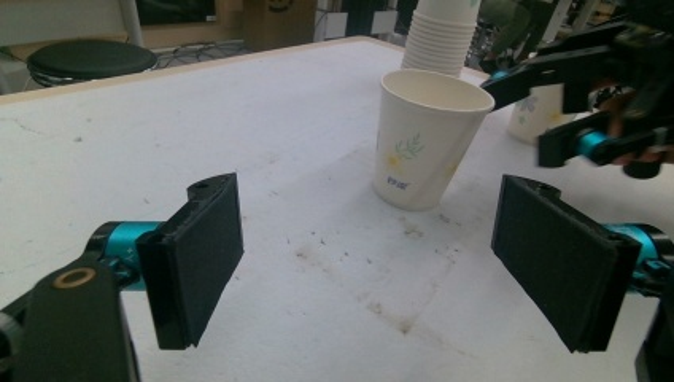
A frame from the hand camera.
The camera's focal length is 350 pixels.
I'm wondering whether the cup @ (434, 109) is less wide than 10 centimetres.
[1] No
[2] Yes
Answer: 2
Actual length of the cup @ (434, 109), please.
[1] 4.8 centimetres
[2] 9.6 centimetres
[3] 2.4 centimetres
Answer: 2
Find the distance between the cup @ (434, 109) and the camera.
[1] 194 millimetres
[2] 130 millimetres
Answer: 1
